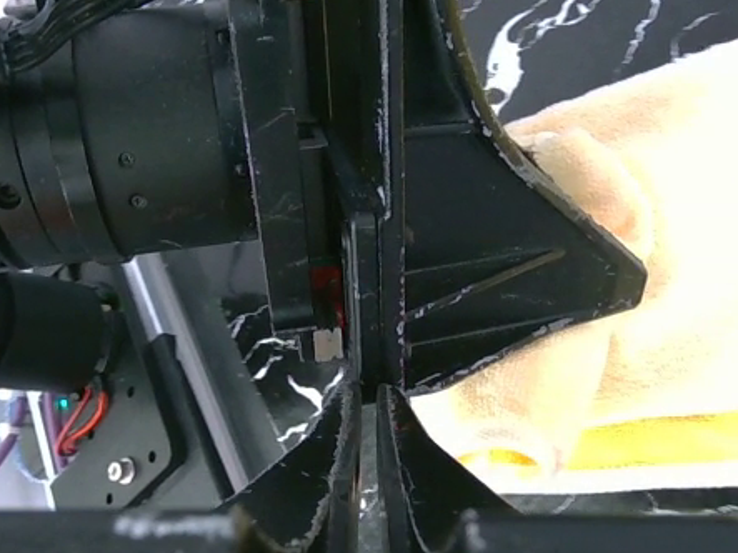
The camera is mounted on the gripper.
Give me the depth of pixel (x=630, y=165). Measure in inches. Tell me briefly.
8.6 inches or so.

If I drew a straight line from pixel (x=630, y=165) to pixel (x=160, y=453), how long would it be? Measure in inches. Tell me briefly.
Looks like 9.8 inches.

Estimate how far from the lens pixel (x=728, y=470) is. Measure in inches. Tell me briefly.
It's 7.1 inches away.

